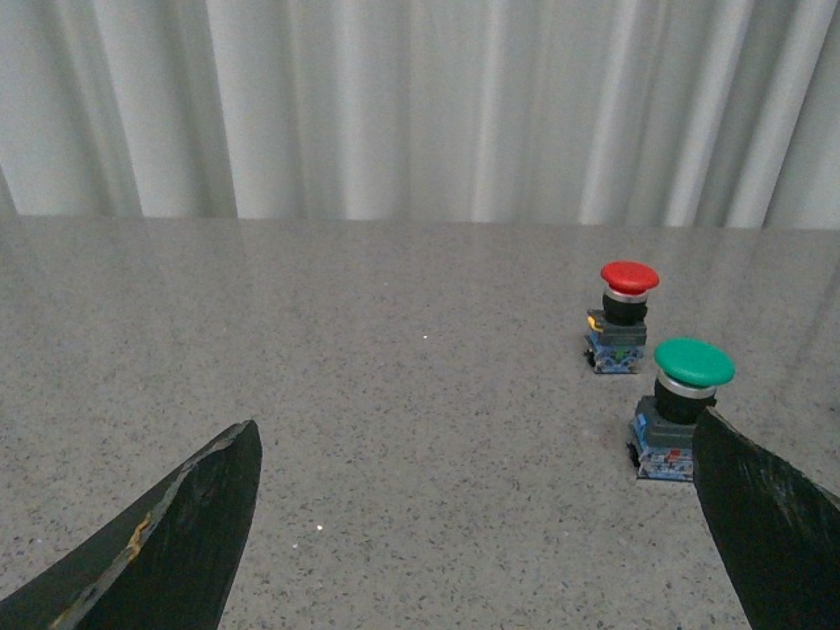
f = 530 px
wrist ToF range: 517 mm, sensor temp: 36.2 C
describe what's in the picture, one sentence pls Two push buttons, one red and one green, stand on a speckled grey surface in front of a pale curtain, with dark gripper fingers at the lower left and right.
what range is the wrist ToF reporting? 517 mm
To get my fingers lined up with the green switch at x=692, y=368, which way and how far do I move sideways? 128 mm to the right
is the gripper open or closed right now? Open, jaws wide apart
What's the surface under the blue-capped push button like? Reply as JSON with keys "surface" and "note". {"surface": "grey and speckled", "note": "no push button has a blue cap; the caps in view are red and green"}
